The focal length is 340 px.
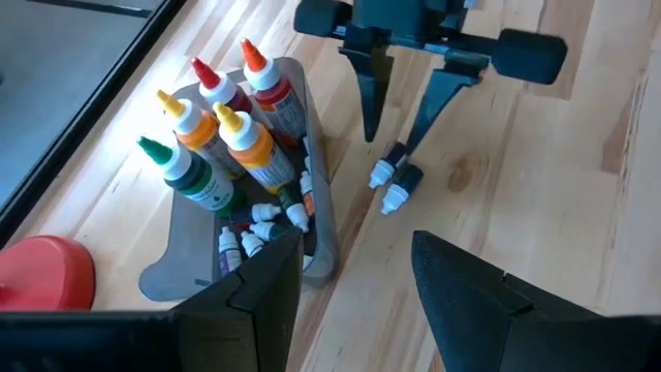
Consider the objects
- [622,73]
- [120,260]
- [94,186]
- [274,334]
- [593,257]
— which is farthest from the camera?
[94,186]

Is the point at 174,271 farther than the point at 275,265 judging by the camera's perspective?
Yes

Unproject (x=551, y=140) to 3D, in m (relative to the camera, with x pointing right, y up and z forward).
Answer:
(0.188, 0.042, 0.285)

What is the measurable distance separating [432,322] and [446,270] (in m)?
0.019

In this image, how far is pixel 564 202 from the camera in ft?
0.861

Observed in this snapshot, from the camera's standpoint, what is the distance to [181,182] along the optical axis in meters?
0.268

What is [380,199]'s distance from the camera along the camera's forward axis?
0.996 ft

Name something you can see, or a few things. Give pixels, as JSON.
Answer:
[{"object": "grey bin", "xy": [320, 207]}]

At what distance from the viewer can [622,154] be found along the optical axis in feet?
0.872

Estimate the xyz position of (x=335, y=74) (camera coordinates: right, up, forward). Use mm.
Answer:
(3, 129, 379)

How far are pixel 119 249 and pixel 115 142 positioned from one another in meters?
0.155

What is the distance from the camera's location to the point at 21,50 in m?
2.347

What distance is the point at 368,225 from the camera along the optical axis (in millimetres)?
297

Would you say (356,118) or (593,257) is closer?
(593,257)

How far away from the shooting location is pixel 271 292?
6.9cm

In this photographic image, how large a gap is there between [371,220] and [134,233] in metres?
0.258

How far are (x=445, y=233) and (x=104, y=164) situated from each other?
1.355 feet

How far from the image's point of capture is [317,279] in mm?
278
